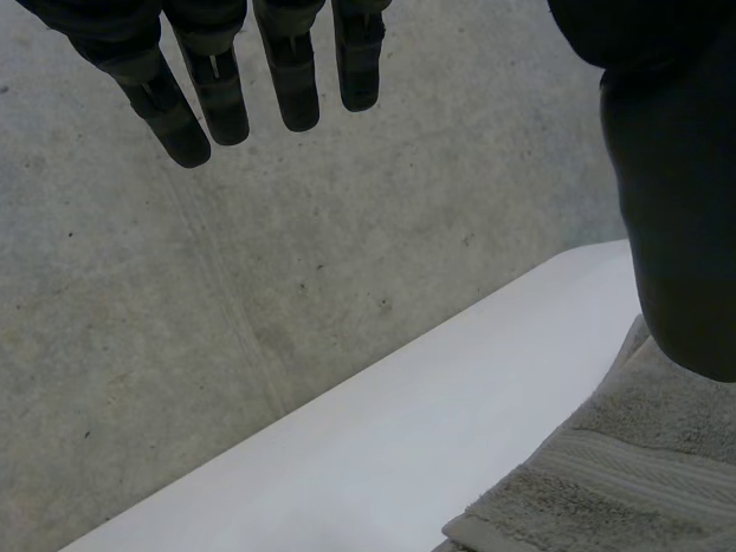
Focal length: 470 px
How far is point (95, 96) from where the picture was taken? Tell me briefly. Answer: 55.9cm, roughly.
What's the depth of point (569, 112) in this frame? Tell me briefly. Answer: Approximately 98.4cm.
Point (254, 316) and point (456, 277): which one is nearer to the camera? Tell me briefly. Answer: The closer one is point (254, 316).
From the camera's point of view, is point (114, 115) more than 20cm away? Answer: Yes.
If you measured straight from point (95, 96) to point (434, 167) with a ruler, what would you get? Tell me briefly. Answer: Roughly 50.4cm.
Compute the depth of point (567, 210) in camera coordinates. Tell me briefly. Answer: 95.4cm from the camera.
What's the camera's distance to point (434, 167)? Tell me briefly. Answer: It's 79.8cm away.
